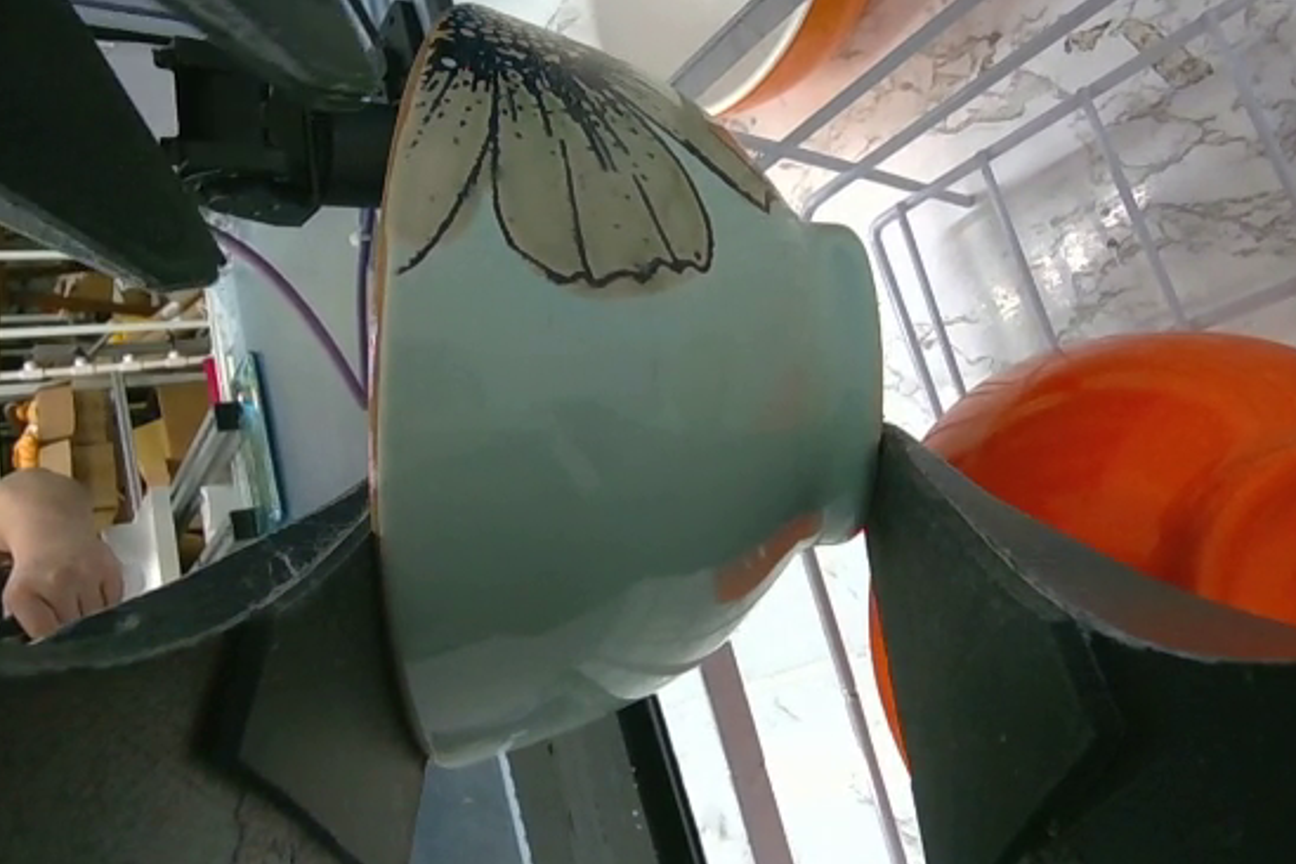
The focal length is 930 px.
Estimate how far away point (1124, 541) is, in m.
0.134
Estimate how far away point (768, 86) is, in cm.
27.2
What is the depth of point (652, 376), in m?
0.108
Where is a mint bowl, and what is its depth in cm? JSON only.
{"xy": [607, 459], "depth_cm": 10.6}
